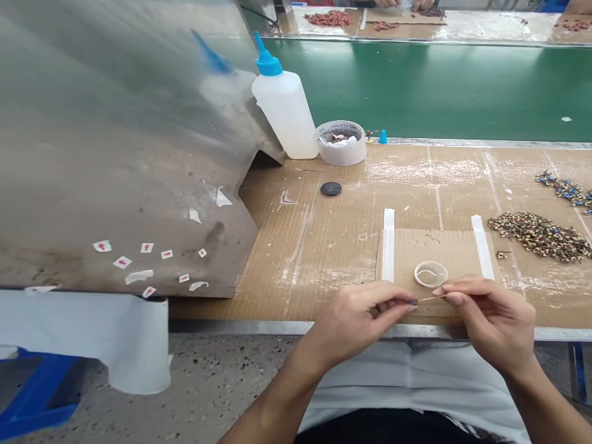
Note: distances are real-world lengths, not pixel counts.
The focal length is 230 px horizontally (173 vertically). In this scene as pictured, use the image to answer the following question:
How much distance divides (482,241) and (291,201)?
30.1 centimetres

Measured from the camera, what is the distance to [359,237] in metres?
0.320

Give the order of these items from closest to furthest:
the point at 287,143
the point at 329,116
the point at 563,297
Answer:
the point at 563,297
the point at 287,143
the point at 329,116

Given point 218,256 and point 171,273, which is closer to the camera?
point 171,273

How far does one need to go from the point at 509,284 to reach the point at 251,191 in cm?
42.3

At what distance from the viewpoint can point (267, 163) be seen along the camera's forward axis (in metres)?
0.442

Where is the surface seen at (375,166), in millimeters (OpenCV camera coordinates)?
(134, -129, 377)

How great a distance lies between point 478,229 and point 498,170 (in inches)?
6.51

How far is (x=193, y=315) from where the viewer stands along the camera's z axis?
1.106 ft

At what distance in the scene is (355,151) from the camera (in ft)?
1.217

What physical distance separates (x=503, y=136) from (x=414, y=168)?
94.3cm

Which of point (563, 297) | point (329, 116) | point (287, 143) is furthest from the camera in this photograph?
point (329, 116)

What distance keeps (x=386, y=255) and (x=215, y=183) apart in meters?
0.230

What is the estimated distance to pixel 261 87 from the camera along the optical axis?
31.0cm

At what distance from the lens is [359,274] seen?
0.295 m

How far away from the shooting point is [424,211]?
0.308 m

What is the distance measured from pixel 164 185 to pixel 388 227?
0.822ft

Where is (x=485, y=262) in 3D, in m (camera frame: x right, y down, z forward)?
(0.245, 0.074, 0.244)

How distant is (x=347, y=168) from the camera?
0.393 meters

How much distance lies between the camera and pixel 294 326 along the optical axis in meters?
0.289

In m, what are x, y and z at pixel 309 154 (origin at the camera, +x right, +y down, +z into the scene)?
(0.023, -0.158, 0.412)

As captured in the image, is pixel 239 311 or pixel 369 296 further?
pixel 239 311
